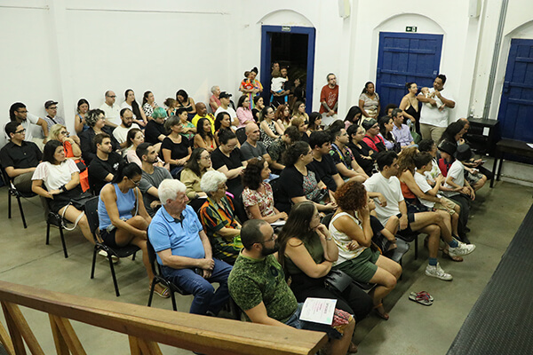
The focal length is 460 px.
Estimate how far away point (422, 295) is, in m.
4.297
